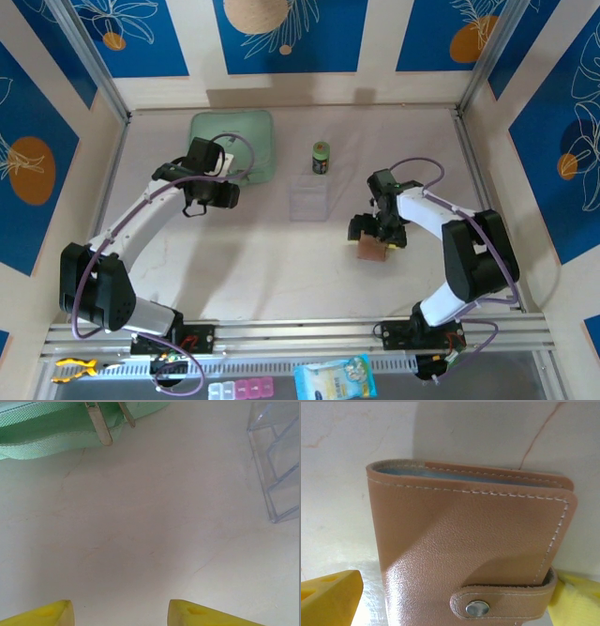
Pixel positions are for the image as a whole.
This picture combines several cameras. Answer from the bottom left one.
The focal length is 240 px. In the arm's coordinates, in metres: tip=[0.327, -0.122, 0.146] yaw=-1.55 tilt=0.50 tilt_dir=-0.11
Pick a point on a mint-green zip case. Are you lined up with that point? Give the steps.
Mint-green zip case: at (14, 416)
Where the gripper would land: (111, 567)
Error right in the image ~ -0.062 m
Error up in the image ~ 0.105 m
Image right, in the arm's axes = (cos(yaw), sin(yaw)) = (cos(-1.55), sin(-1.55)) = (0.021, -1.000)
Image up, in the arm's axes = (-sin(yaw), cos(yaw)) = (1.000, 0.021)
Move = error right * image right + error up * image up = -0.062 * (0.021, -1.000) + 0.105 * (1.000, 0.021) = (0.104, 0.064) m
Goal = tip + move = (0.327, -0.122) + (0.104, 0.064) = (0.431, -0.058) m
Length of the move = sqrt(0.104**2 + 0.064**2) = 0.122 m
Lined up (within 0.02 m)? 0.122 >= 0.02, so no
